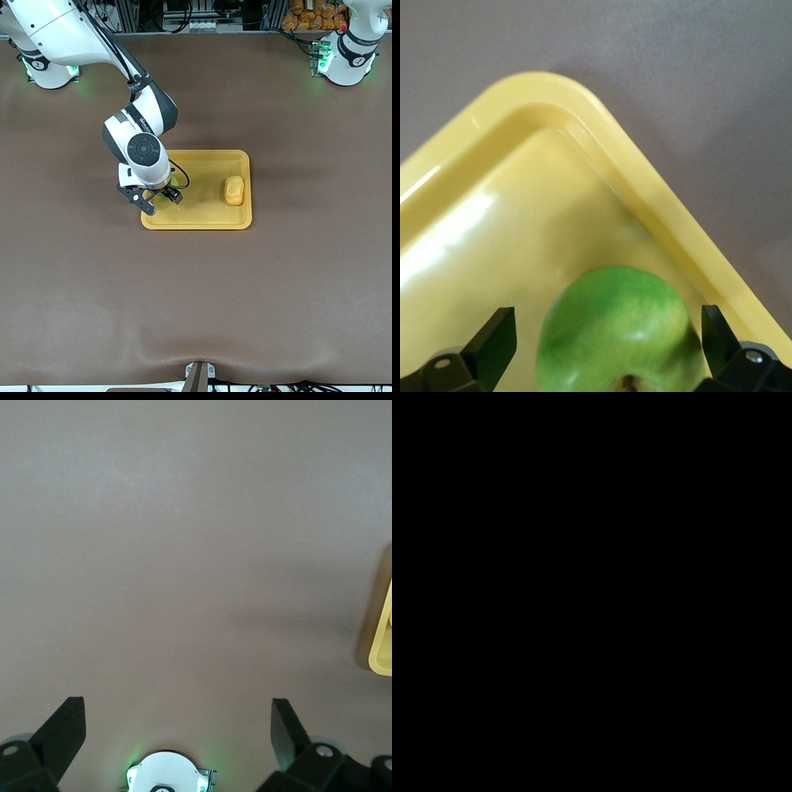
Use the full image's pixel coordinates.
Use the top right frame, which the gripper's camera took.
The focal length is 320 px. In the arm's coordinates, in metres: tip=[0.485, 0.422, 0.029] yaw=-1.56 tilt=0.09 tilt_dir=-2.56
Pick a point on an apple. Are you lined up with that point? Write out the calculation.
Apple: at (620, 331)
Spot straight below the gripper: (608, 312)
Error right in the picture: about 0.005 m
Error up in the picture: about 0.012 m (measured in the arm's xy plane; from this camera angle, the point appears below the landing spot)
Picture right, in the arm's axes = (cos(yaw), sin(yaw)) = (cos(-1.56), sin(-1.56)) = (0.011, -1.000)
Picture up, in the arm's axes = (-sin(yaw), cos(yaw)) = (1.000, 0.011)
Move = error right * picture right + error up * picture up = 0.005 * (0.011, -1.000) + 0.012 * (1.000, 0.011) = (0.012, -0.005) m
New position = tip + move = (0.485, 0.422) + (0.012, -0.005) = (0.497, 0.417) m
Distance to move = sqrt(0.012^2 + (-0.005)^2) = 0.013 m
Lined up (within 0.02 m)? 0.013 < 0.02, so yes
